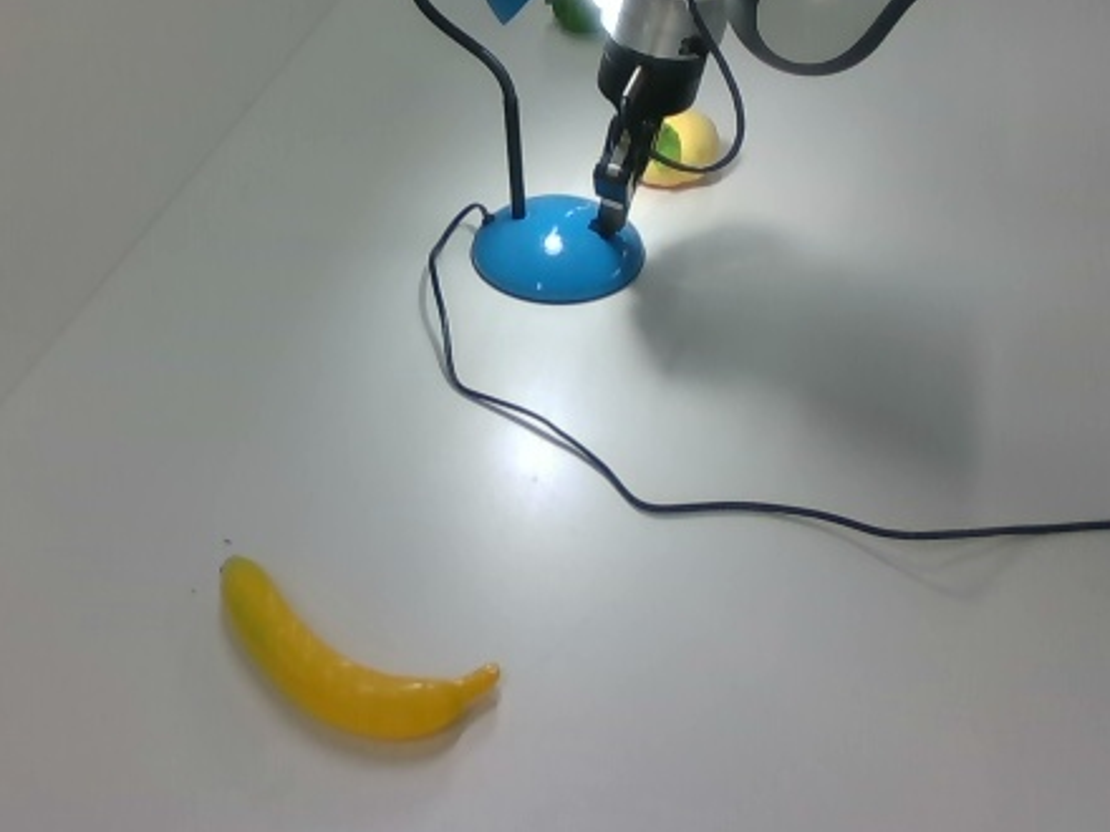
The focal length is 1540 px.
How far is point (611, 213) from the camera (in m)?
1.191
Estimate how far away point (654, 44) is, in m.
1.054
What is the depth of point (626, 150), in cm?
111.4
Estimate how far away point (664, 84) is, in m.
1.082
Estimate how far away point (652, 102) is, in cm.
109.2
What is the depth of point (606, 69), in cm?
110.1
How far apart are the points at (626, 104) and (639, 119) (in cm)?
1.5
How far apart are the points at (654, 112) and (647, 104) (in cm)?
0.9
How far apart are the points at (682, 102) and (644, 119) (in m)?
0.030
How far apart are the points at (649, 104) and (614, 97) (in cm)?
2.7
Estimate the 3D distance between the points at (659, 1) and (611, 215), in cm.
21.0
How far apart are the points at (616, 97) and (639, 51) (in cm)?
3.6
